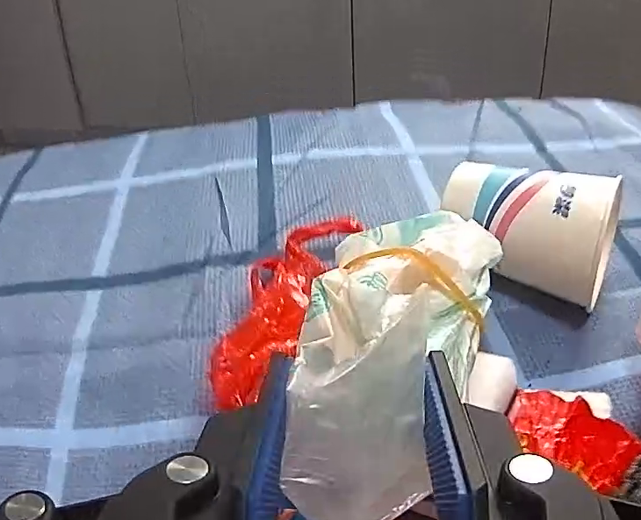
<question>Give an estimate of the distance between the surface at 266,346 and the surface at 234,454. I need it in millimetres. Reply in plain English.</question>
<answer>Somewhere around 119mm.</answer>
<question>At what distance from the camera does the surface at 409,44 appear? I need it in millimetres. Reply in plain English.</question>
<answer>Depth: 1103mm.</answer>
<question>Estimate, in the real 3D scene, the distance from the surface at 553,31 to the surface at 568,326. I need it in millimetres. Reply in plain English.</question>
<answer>About 973mm apart.</answer>
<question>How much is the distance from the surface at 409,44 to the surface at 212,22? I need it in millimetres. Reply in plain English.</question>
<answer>I get 467mm.</answer>
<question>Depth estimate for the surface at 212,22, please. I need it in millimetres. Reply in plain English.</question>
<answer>I'd say 1177mm.</answer>
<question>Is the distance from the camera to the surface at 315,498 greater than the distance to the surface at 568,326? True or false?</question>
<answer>false</answer>
